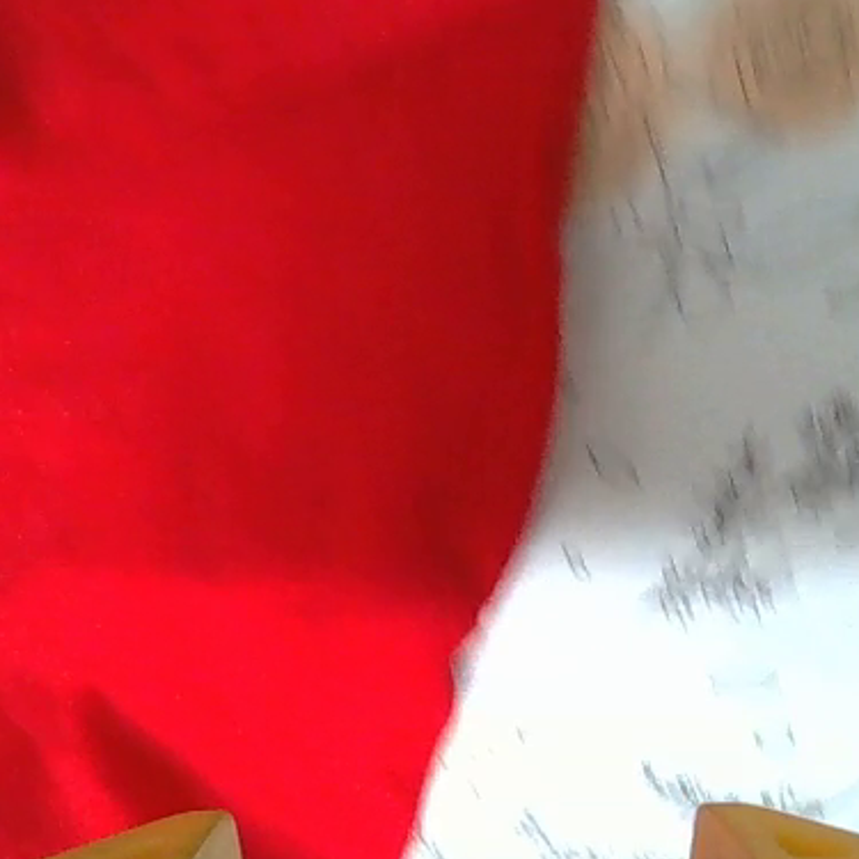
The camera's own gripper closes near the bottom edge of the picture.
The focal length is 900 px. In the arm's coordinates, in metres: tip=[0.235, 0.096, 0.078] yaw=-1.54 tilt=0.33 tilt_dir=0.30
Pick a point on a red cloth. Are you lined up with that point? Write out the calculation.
Red cloth: pixel (140, 278)
Where the gripper would land: (496, 662)
Offset right in the picture ≈ -0.059 m
Offset up in the picture ≈ 0.069 m
Picture right, in the arm's axes = (cos(yaw), sin(yaw)) = (cos(-1.54), sin(-1.54)) = (0.031, -1.000)
Picture up, in the arm's axes = (-sin(yaw), cos(yaw)) = (1.000, 0.031)
Move = offset right × picture right + offset up × picture up = -0.059 × (0.031, -1.000) + 0.069 × (1.000, 0.031) = (0.067, 0.061) m
New position = tip + move = (0.235, 0.096) + (0.067, 0.061) = (0.302, 0.157) m
Distance to move = √(0.067² + 0.061²) = 0.091 m
Lined up (within 0.02 m)? 0.091 ≥ 0.02, so no
